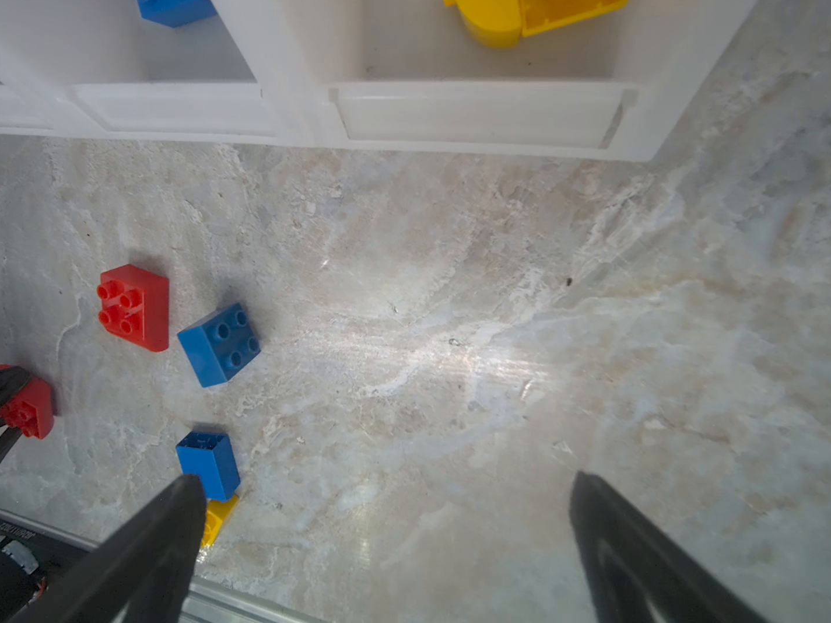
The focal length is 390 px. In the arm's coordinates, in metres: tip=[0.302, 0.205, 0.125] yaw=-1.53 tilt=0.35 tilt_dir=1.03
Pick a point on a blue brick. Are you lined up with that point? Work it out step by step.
Blue brick: at (221, 342)
Going straight down, the gripper lands at: (452, 317)
Gap right in the image ~ -0.121 m
Gap up in the image ~ -0.017 m
Image right, in the arm's axes = (cos(yaw), sin(yaw)) = (cos(-1.53), sin(-1.53)) = (0.041, -0.999)
Image up, in the arm's axes = (-sin(yaw), cos(yaw)) = (0.999, 0.041)
Move = gap right * image right + gap up * image up = -0.121 * (0.041, -0.999) + (-0.017) * (0.999, 0.041) = (-0.022, 0.120) m
Goal = tip + move = (0.302, 0.205) + (-0.022, 0.120) = (0.280, 0.325) m
Distance to move = sqrt((-0.022)**2 + 0.120**2) = 0.122 m
Lined up (within 0.02 m)? 0.122 >= 0.02, so no
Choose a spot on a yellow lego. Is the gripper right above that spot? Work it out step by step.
Yellow lego: at (221, 510)
Going straight down, the gripper lands at: (452, 317)
Gap right in the image ~ -0.152 m
Gap up in the image ~ -0.147 m
Image right, in the arm's axes = (cos(yaw), sin(yaw)) = (cos(-1.53), sin(-1.53)) = (0.041, -0.999)
Image up, in the arm's axes = (-sin(yaw), cos(yaw)) = (0.999, 0.041)
Move = gap right * image right + gap up * image up = -0.152 * (0.041, -0.999) + (-0.147) * (0.999, 0.041) = (-0.153, 0.146) m
Goal = tip + move = (0.302, 0.205) + (-0.153, 0.146) = (0.149, 0.351) m
Distance to move = sqrt((-0.153)**2 + 0.146**2) = 0.211 m
Lined up (within 0.02 m)? 0.211 >= 0.02, so no
